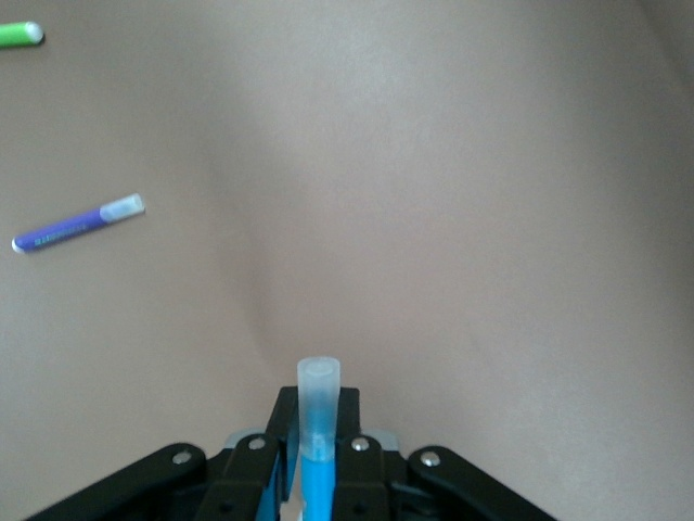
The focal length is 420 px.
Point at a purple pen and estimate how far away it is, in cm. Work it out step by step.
Location: (76, 226)
Edge pixels: (13, 247), (143, 201)
Apparent size = √((143 - 13)² + (247 - 201)²) = 138 px
Physical size ≈ 13.3 cm
Distance = focal length × physical size / apparent size = 420 × 13.3 / 138 = 40.5 cm
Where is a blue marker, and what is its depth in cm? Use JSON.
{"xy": [316, 484], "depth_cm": 14.5}
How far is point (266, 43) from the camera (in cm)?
36.7
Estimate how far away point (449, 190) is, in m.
0.353
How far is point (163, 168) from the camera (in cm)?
38.2
